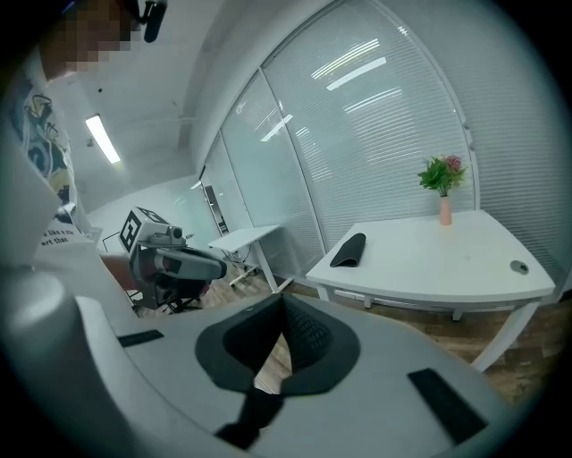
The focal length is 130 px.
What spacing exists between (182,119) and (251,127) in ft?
7.813

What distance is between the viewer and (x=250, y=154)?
4.789 ft

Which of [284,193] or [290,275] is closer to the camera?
[284,193]

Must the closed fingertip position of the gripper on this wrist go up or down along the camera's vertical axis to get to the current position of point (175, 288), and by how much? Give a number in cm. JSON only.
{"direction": "down", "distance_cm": 4.3}

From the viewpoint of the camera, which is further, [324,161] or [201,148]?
[201,148]

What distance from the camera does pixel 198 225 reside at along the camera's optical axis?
326.2cm

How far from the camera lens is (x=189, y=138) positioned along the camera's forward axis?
2883 millimetres

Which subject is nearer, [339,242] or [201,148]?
[339,242]

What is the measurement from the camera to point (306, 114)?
2.828ft

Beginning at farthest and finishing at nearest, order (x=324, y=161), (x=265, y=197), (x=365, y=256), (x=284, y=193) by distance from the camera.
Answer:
(x=265, y=197), (x=284, y=193), (x=324, y=161), (x=365, y=256)

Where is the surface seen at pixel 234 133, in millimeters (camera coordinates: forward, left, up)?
(1525, 684, 1224)

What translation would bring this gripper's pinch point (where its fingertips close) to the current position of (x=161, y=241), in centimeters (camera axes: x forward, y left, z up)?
(5.8, 18.6, 3.0)

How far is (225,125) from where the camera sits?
1.600 meters

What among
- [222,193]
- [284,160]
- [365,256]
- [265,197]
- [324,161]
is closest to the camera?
[365,256]

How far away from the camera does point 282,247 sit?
1689 mm

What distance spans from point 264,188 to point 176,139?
11.147 feet

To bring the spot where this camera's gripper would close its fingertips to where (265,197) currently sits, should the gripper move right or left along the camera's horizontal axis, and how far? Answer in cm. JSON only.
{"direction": "left", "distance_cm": 23.3}

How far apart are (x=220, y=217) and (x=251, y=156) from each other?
109.64 inches

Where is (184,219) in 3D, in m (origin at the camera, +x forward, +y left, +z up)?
(3.006, 2.620, 0.168)

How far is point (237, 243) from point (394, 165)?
144.4cm

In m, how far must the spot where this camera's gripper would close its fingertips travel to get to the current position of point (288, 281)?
1.771

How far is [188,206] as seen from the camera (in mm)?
3101

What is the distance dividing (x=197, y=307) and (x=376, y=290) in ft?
7.977

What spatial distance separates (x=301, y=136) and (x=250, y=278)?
7.218 feet

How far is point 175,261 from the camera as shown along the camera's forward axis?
0.142 metres

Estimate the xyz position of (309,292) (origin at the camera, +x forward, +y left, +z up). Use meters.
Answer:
(1.467, -0.272, -0.777)

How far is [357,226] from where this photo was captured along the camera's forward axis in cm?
83.6
